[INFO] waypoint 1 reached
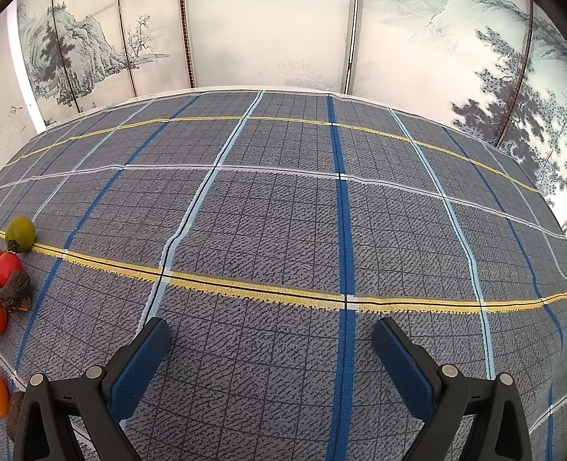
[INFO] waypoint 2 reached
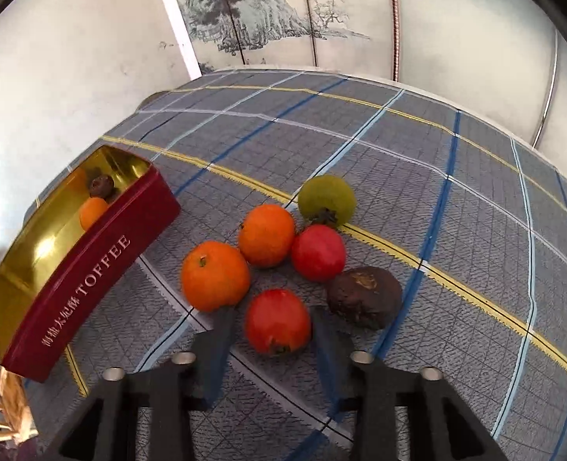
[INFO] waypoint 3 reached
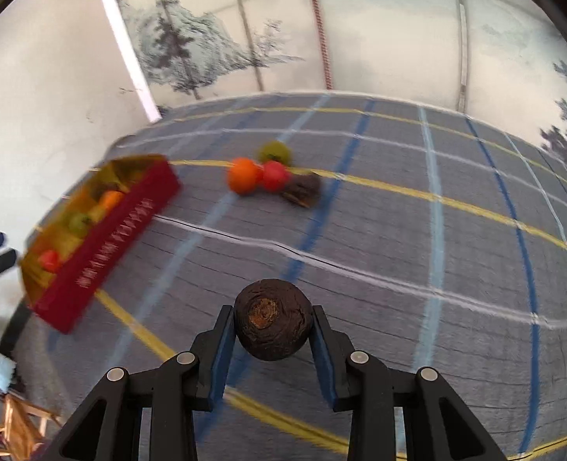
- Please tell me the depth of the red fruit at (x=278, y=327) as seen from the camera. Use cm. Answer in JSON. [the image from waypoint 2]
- {"answer_cm": 9.8}
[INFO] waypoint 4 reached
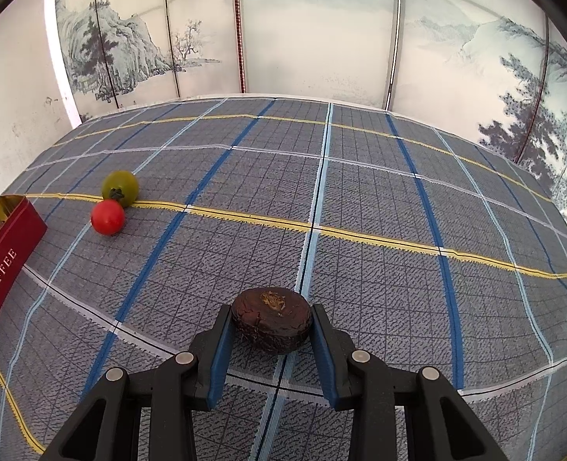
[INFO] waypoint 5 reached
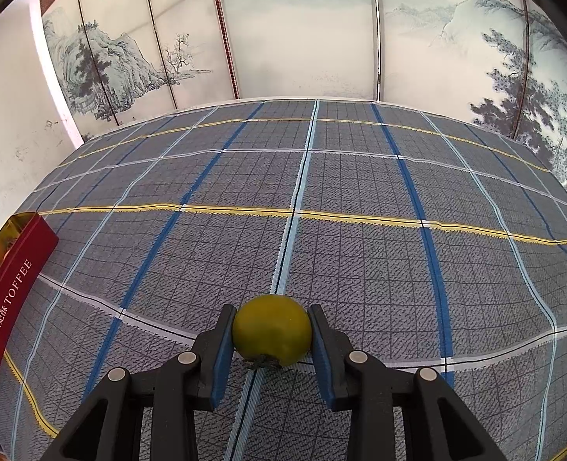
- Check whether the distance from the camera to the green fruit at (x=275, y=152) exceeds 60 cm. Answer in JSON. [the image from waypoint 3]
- {"answer": false}
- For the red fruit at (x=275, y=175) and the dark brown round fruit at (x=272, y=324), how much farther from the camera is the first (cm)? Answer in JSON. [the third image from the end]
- {"answer_cm": 12.4}
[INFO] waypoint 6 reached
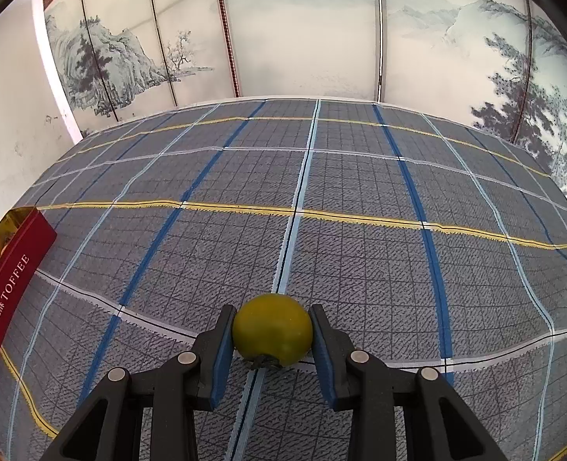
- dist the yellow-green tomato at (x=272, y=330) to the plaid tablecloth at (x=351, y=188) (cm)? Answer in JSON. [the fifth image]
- {"answer_cm": 14.8}
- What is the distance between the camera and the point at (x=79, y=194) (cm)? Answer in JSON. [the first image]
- {"answer_cm": 17.4}
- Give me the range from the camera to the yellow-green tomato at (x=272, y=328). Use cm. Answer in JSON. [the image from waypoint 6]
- {"answer_cm": 9.3}
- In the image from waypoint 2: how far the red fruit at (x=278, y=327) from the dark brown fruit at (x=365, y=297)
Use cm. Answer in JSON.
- {"answer_cm": 4.1}
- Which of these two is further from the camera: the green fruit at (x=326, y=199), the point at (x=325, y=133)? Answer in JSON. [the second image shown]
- {"answer": "point at (x=325, y=133)"}
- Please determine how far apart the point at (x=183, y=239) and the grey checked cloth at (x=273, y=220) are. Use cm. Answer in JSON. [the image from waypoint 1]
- {"answer_cm": 5.8}
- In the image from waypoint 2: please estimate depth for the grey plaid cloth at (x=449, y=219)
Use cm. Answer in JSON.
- {"answer_cm": 15.2}
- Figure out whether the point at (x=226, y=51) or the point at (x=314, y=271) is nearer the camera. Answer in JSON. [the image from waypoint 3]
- {"answer": "point at (x=314, y=271)"}
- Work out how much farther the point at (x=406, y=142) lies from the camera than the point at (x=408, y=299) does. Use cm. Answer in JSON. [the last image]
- {"answer_cm": 14.7}
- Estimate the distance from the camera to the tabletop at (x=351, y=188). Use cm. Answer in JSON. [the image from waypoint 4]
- {"answer_cm": 20.5}
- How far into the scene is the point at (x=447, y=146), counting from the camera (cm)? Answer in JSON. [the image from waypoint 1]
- {"answer_cm": 26.5}
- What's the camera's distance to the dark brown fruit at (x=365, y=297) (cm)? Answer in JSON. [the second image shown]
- {"answer_cm": 10.1}
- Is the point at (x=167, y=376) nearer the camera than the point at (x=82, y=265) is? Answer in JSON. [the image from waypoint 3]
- {"answer": true}
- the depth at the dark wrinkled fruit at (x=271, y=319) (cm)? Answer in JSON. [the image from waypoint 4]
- {"answer_cm": 9.6}
